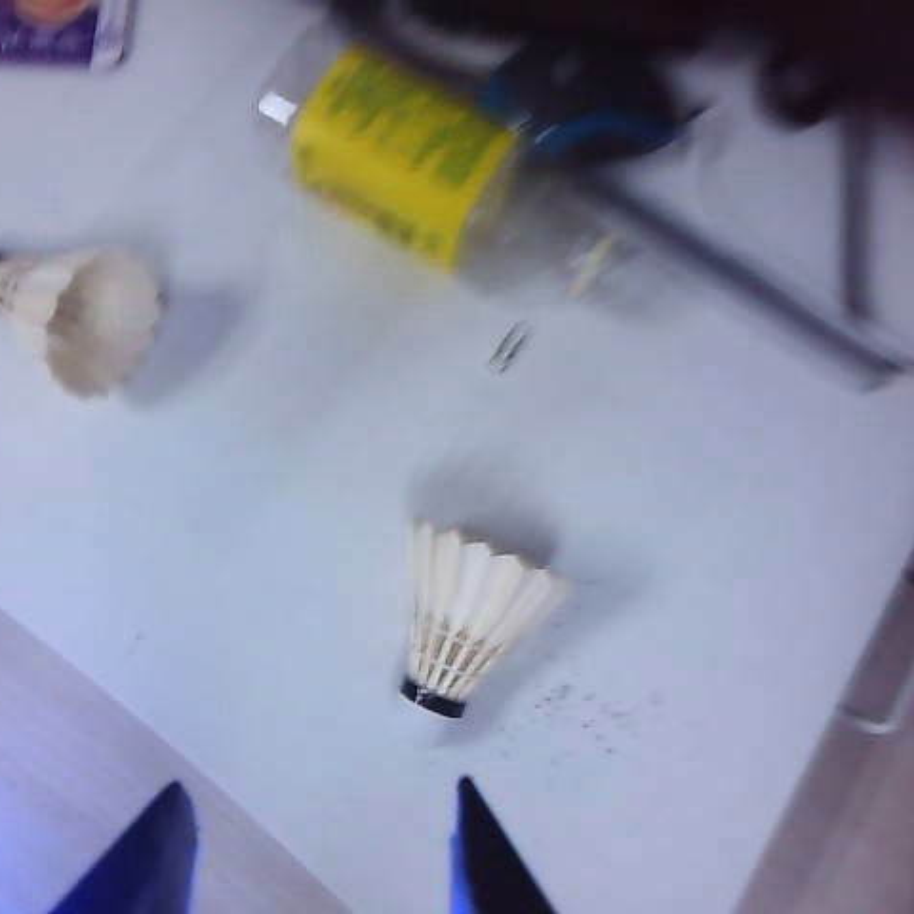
[request] If you cut the photo in half but wanted to keep the shuttlecock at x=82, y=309, which half would you throw away, right or left? Format: JSON
[reply] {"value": "right"}
[request] If this picture were projected onto a translucent screen, which side would the shuttlecock be on for someone watching from behind it: left or right? Format: JSON
[reply] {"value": "right"}
